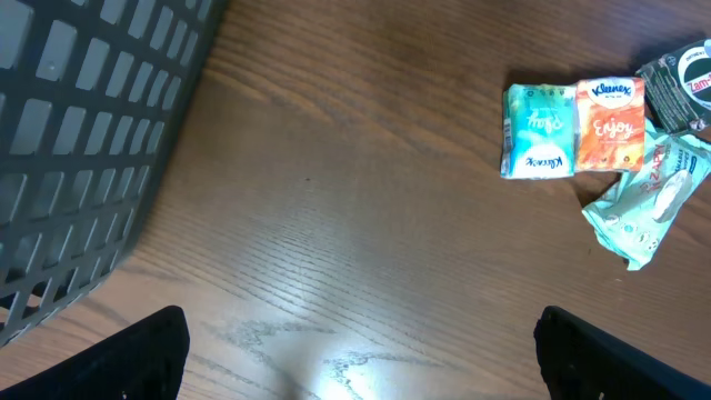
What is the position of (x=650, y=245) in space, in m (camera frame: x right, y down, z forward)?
(0.236, 0.036, 0.288)

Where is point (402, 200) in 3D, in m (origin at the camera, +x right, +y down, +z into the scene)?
(0.039, 0.000, 0.324)

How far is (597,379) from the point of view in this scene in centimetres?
7.2

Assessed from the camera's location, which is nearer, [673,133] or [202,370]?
[673,133]

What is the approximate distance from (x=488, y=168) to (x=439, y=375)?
0.20 m

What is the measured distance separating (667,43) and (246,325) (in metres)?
0.45

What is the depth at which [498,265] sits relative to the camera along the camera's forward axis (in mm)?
326

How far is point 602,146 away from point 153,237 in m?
0.40

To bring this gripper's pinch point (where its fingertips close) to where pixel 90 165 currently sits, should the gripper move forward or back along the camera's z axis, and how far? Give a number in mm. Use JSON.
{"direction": "forward", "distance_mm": 114}

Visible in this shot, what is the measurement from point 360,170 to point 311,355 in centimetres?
18.0

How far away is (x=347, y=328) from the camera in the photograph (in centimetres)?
33.7

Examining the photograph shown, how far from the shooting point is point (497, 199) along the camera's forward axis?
321mm

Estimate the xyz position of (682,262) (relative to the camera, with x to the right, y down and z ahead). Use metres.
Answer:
(0.290, 0.055, 0.320)

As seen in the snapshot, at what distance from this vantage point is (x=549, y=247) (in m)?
0.32

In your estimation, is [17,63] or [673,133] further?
[673,133]

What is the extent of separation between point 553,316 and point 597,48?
31.4 cm

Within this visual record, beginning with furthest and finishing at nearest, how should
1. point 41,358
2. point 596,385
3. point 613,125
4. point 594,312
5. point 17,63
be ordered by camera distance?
point 41,358, point 594,312, point 613,125, point 17,63, point 596,385

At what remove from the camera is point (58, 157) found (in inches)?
7.13

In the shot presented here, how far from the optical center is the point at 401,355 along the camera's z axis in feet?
1.11

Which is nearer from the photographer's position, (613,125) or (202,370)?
(613,125)

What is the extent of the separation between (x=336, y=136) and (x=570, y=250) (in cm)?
23.4

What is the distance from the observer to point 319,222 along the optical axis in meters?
0.33

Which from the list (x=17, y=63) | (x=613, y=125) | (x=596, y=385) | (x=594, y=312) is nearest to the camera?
(x=596, y=385)

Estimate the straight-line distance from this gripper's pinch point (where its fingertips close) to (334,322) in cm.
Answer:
25.6

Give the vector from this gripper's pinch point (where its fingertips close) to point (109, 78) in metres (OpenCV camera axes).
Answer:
(-0.135, -0.101, 0.100)

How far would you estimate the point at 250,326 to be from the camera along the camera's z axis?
1.116ft

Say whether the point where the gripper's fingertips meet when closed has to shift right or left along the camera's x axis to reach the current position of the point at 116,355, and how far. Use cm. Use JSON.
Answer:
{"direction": "left", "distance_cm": 4.6}
